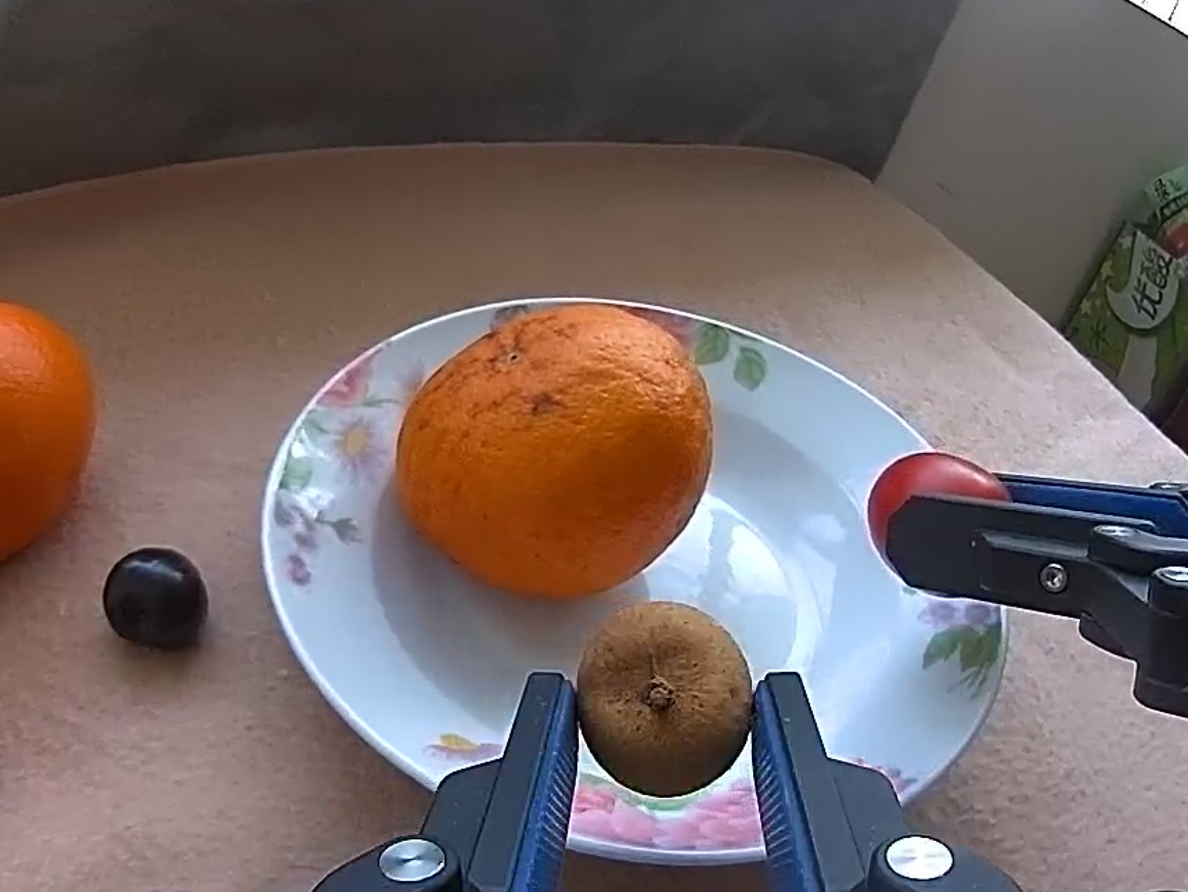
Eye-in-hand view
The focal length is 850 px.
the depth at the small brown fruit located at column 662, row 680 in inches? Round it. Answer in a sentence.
The depth is 4 inches.
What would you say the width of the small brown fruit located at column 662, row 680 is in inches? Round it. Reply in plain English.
The small brown fruit located at column 662, row 680: about 1 inch.
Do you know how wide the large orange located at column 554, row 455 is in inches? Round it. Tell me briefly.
Probably around 3 inches.
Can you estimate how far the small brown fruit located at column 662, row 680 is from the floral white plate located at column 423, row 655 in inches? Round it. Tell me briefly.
Just about 3 inches.
